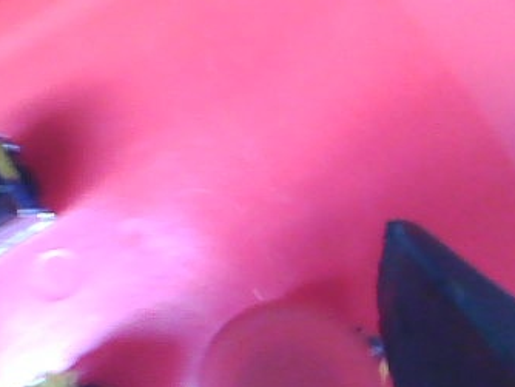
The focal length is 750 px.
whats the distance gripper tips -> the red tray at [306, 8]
Approximately 14.1 centimeters
